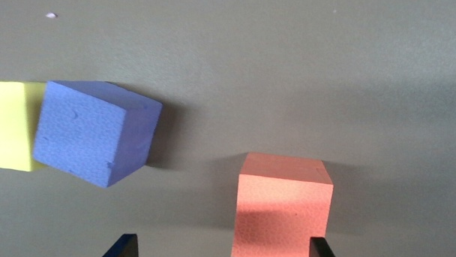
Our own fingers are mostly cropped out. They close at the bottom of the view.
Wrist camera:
If I want the fingers aimed exactly at the orange block at (282, 210), how do I shift them without going forward? Give it in inches. Use signs: + is right and down. (1.4, -0.6)
How far must the jaws travel forward to reach the level of the orange block at (282, 210)? Give it in inches. 0.9
